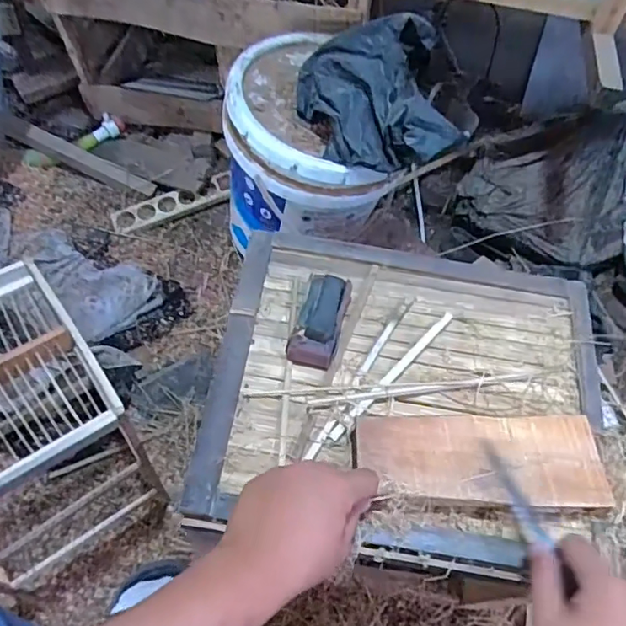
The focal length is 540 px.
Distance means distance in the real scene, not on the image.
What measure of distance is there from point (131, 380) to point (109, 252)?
0.301 metres

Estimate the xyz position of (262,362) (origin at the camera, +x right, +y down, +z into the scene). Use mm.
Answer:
(-53, 52, 559)

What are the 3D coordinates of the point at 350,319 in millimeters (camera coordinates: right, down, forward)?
(41, 8, 595)

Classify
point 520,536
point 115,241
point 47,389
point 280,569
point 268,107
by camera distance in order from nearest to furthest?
point 280,569
point 520,536
point 47,389
point 268,107
point 115,241

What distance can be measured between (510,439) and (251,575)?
286 millimetres

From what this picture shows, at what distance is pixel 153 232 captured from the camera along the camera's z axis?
110.9 cm

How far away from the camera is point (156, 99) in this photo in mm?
1221

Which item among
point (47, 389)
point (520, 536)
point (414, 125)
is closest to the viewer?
point (520, 536)

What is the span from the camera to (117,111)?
123.6cm

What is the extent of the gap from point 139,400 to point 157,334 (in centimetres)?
13.6

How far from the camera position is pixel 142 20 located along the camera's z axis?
39.07 inches

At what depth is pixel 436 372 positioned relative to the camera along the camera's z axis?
22.37 inches

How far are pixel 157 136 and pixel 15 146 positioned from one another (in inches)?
11.34

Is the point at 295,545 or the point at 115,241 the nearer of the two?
the point at 295,545

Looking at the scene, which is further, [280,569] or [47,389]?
[47,389]

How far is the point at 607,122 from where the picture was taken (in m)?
1.077

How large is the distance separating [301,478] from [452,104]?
119.4 cm

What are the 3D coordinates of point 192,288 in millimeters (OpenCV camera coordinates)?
(-228, -46, 1020)

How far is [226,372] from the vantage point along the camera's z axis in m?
0.537

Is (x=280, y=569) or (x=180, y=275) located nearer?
(x=280, y=569)

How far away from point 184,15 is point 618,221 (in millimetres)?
913

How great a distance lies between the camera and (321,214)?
863 mm

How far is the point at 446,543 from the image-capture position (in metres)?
0.472
